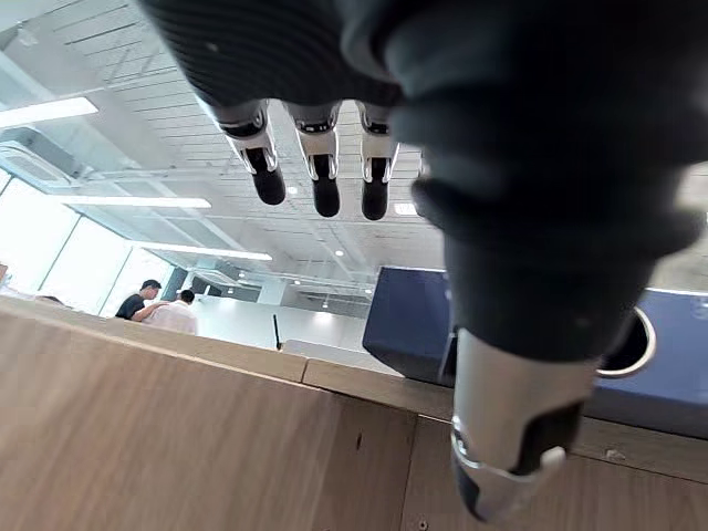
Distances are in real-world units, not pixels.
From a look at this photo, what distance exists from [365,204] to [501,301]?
144 millimetres

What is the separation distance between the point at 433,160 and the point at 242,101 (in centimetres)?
5.4

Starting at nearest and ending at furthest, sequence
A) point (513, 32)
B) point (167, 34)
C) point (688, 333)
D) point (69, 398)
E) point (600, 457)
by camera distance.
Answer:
point (513, 32), point (167, 34), point (69, 398), point (688, 333), point (600, 457)

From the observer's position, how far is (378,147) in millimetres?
157

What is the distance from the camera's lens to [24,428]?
7.9 centimetres

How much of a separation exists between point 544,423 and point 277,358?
201mm

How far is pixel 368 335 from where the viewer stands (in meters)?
0.167

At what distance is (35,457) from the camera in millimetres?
80

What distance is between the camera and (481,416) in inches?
2.65

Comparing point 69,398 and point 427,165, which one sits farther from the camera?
point 69,398

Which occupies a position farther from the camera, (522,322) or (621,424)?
(621,424)

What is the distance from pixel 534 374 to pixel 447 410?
0.493ft

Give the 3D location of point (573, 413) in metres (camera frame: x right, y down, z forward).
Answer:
(0.041, 0.027, 0.066)

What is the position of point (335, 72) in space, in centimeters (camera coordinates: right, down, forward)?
(-0.5, -4.1, 6.6)

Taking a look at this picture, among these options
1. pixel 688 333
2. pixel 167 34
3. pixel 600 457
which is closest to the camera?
pixel 167 34

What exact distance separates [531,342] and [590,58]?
0.044 metres

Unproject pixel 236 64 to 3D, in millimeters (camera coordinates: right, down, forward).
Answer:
(-25, -41, 65)

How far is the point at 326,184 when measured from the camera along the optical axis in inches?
7.72

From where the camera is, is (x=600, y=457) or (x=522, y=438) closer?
(x=522, y=438)

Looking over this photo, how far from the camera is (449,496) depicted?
16.34 inches

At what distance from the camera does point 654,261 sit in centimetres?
5.3

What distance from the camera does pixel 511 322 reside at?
0.061 metres
